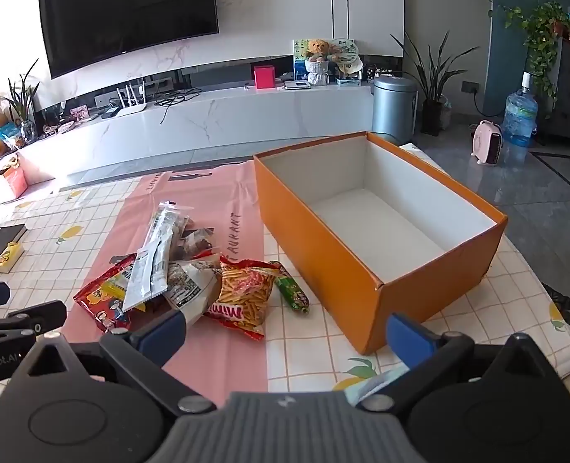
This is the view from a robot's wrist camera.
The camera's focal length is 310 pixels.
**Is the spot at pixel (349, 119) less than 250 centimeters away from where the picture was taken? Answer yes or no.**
yes

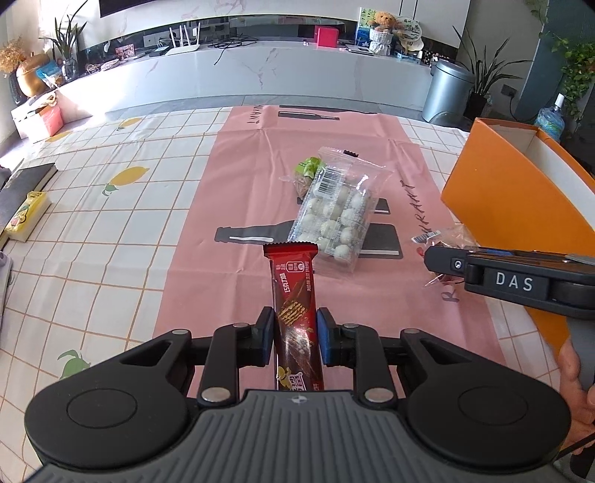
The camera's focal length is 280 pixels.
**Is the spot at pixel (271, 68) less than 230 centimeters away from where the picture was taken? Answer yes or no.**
yes

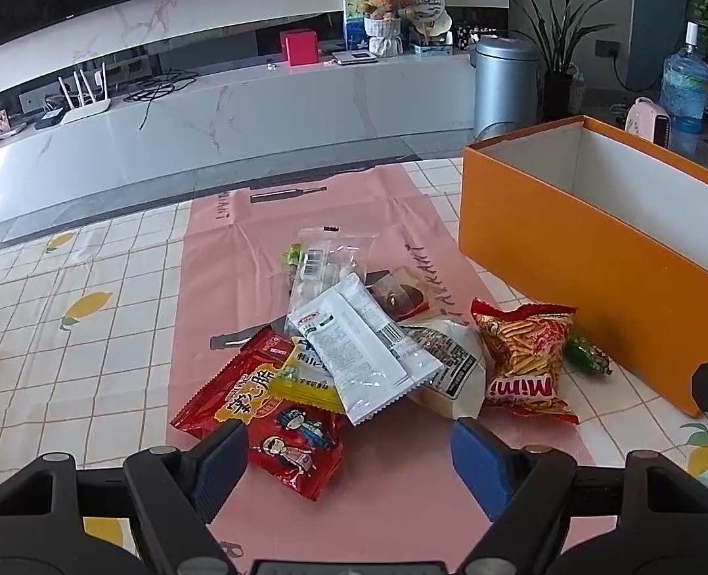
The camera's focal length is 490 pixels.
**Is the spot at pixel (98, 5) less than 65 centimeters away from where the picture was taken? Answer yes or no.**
no

